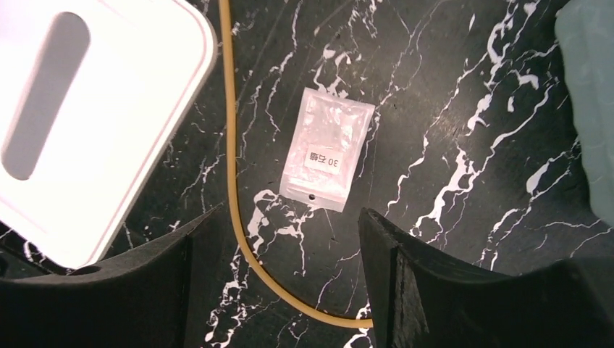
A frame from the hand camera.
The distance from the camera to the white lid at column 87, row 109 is 275 millimeters.
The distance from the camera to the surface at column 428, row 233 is 274 millimeters.
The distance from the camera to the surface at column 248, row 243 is 301 millimeters.
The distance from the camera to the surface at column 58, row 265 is 337 millimeters.
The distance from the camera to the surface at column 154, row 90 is 265 millimeters.
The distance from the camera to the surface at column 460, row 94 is 244 millimeters.
